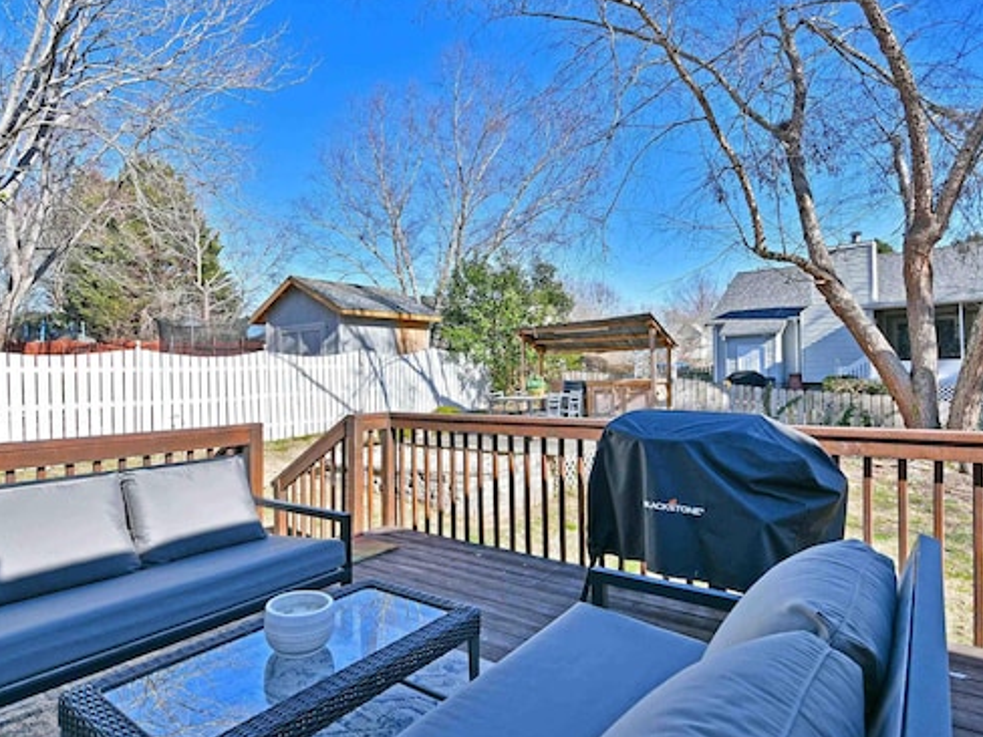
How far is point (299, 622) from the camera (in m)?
1.889
